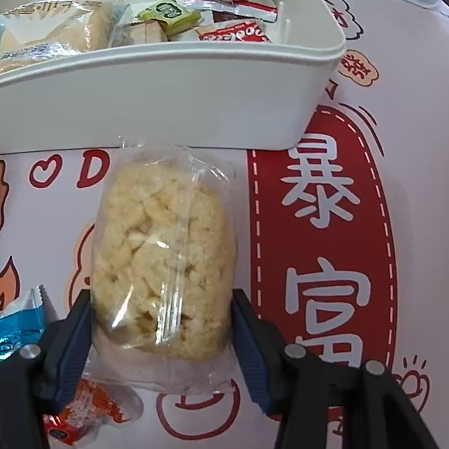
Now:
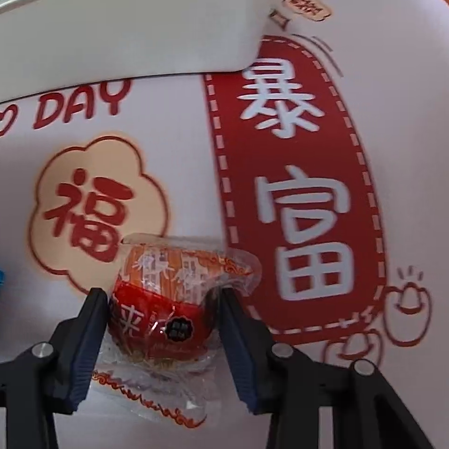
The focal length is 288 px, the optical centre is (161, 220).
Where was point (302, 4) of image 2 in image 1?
[351, 65]
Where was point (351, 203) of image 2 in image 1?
[372, 296]
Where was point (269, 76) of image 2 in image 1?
[313, 155]
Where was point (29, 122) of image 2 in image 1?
[73, 178]
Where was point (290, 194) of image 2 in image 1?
[316, 286]
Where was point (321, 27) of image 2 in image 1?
[368, 94]
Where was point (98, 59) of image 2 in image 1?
[146, 128]
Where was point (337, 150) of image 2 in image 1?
[368, 241]
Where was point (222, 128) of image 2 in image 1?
[261, 214]
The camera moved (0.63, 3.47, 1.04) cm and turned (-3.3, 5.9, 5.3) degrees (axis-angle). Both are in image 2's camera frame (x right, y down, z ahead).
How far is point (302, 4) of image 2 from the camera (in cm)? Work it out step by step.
Match in image 1: (351, 65)
Lens distortion: too large to triangulate
Depth by eye ≈ 18.9 cm
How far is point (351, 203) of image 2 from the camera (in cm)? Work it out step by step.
Match in image 1: (372, 296)
Lens distortion: too large to triangulate
Depth by eye ≈ 13.3 cm
